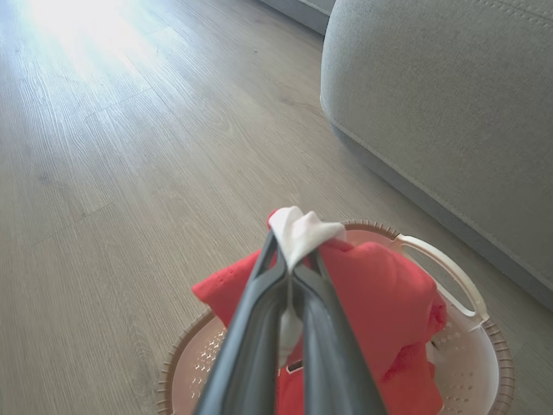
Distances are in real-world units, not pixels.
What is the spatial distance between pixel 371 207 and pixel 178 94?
0.576 meters

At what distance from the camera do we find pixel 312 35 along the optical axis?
84.8cm

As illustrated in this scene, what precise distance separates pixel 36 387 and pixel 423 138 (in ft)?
2.097

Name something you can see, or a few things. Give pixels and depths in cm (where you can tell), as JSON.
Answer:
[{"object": "red cloth", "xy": [386, 289]}, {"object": "basket", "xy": [472, 369], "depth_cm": 27.4}]

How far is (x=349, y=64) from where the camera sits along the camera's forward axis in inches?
14.61

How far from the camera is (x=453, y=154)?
316 mm

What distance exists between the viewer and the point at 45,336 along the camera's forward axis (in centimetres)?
45.7

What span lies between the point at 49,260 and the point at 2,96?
670 millimetres

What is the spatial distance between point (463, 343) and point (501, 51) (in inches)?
11.53

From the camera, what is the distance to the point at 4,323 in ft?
1.566

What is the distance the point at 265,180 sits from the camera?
22.23 inches

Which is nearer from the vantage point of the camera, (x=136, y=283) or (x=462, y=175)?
(x=462, y=175)

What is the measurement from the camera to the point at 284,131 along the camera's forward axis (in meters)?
0.634

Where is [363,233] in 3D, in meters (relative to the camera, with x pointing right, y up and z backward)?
(0.103, -0.030, -0.328)

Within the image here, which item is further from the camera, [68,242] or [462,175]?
[68,242]

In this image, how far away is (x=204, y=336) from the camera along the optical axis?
0.296 m

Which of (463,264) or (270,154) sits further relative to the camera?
(270,154)

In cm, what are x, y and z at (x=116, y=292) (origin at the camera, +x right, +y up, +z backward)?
(-26.1, -13.9, -48.0)
